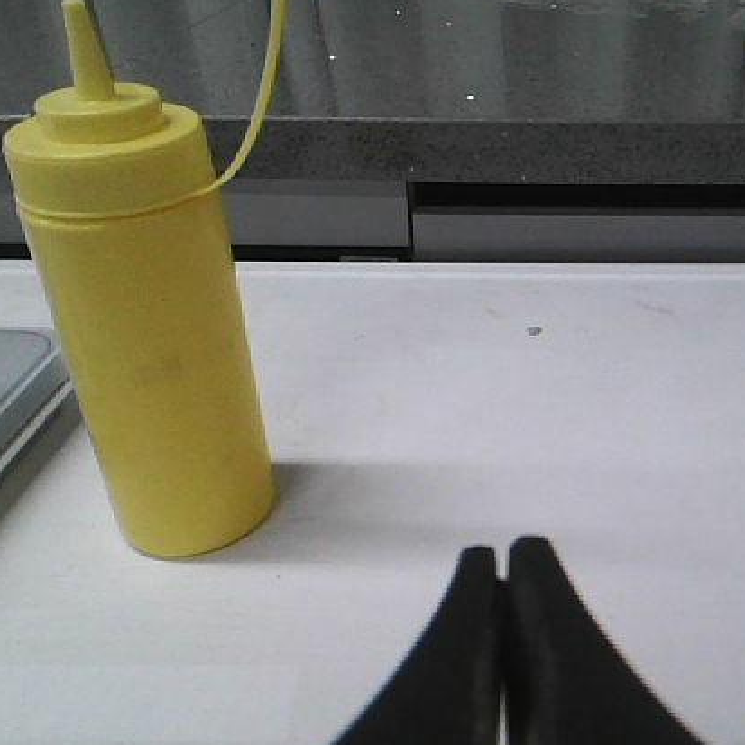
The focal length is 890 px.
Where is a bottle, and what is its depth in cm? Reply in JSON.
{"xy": [110, 170], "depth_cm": 26.9}
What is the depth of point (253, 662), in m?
0.31
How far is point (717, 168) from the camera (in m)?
0.54
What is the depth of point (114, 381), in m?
0.30
